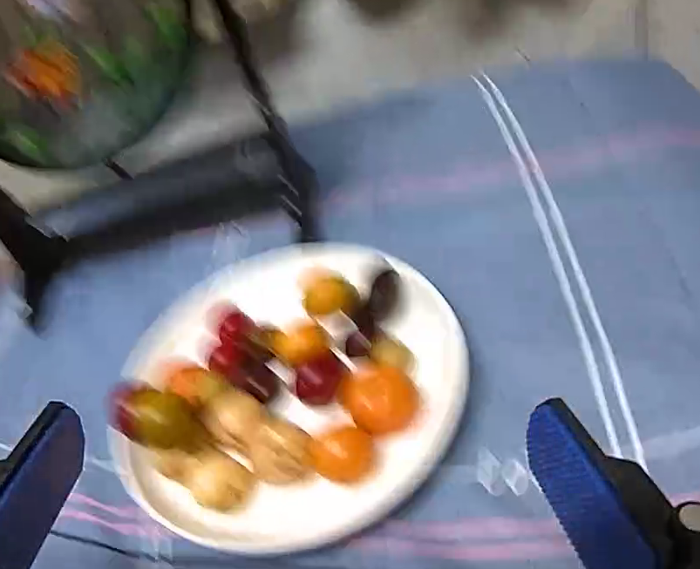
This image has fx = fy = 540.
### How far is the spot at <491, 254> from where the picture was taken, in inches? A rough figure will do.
approximately 16 in

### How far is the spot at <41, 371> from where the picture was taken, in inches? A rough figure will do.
approximately 19 in

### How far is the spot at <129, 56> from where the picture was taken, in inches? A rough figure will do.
approximately 17 in

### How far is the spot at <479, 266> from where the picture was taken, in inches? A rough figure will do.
approximately 16 in

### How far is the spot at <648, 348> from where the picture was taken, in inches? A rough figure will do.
approximately 12 in

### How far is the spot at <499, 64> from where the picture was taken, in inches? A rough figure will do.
approximately 42 in

